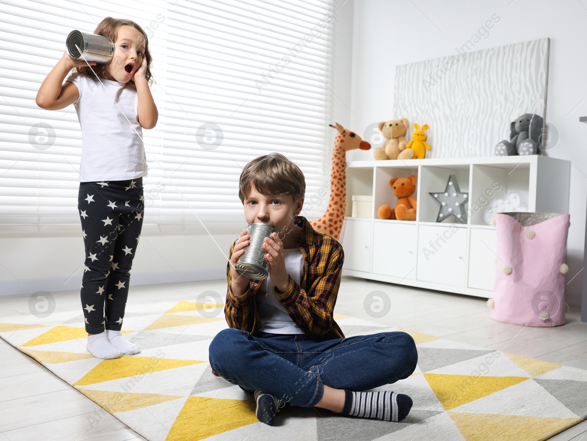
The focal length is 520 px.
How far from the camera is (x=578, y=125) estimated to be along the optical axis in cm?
248

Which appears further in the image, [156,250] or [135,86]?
[156,250]

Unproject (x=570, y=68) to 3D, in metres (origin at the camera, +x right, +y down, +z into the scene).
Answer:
(1.34, -0.74, 2.53)

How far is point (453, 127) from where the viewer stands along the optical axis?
299 centimetres

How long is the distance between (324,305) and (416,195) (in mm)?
2084

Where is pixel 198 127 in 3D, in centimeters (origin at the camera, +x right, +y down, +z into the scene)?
(-52, -51, 286)

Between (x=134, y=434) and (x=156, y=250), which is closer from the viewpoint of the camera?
(x=134, y=434)

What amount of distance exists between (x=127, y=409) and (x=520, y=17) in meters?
2.67

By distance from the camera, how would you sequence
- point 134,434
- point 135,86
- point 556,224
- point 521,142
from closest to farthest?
point 134,434 < point 135,86 < point 556,224 < point 521,142

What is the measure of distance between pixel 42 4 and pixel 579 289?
2.82 meters

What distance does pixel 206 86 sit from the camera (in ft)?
9.52

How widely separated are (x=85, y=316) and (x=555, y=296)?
1703 millimetres

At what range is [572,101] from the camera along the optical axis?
2.52 metres

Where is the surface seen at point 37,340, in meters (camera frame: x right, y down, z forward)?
(-0.77, 0.36, 1.57)

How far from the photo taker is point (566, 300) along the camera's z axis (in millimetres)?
2505

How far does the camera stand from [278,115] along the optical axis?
327 centimetres

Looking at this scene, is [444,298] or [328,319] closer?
[328,319]

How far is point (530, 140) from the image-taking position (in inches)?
97.2

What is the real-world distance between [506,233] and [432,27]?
159 cm

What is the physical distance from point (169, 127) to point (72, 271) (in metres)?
0.88

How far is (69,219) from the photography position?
2.44 metres

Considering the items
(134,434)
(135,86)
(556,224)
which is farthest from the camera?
(556,224)

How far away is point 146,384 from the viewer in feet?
3.98
